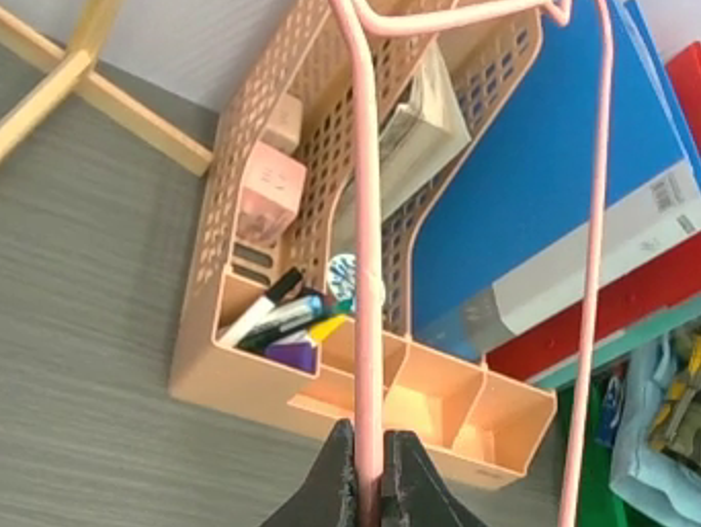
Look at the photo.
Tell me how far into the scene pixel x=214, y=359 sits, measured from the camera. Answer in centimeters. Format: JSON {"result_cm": 57.4}
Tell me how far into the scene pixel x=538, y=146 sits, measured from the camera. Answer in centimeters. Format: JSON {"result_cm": 67.3}
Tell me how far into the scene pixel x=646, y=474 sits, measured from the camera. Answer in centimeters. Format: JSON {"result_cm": 69.1}
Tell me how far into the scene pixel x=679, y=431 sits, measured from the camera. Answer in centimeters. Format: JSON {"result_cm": 67.5}
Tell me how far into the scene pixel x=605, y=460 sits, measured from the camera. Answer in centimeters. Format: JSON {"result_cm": 75.4}
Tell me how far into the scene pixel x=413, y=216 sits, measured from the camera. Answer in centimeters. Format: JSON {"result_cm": 71.6}
